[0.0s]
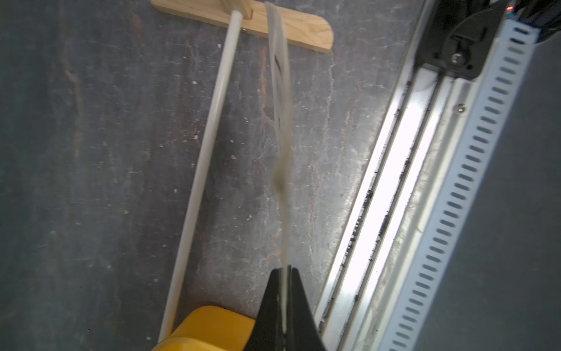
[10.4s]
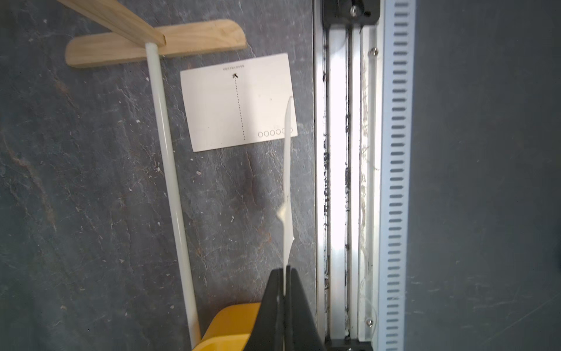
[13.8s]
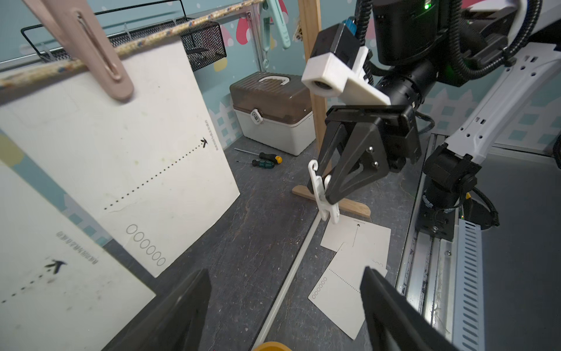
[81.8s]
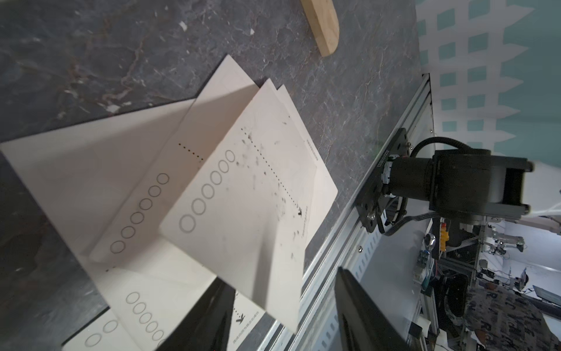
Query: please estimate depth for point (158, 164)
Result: 11.9 cm
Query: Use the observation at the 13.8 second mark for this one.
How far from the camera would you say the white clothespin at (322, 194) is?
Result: 19.2 cm
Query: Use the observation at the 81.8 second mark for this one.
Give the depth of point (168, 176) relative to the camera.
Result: 12.3 cm
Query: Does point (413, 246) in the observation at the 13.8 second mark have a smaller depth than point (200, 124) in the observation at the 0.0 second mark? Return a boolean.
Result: False
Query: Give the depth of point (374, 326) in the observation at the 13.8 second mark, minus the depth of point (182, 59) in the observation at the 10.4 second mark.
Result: -16.9 cm
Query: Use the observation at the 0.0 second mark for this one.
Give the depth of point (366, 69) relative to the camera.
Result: 23.2 cm
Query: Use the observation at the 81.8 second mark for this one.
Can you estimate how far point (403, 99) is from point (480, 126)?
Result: 26.0 cm
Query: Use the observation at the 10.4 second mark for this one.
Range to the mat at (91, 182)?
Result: 26.6 cm
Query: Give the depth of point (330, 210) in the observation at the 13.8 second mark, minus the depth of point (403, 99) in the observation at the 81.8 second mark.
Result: -18.4 cm
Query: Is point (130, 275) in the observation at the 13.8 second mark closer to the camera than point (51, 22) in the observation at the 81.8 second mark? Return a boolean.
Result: False
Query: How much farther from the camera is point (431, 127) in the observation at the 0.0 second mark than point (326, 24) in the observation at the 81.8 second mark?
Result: 3.3 cm
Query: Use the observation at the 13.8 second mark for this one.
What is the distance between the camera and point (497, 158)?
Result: 56.3 cm
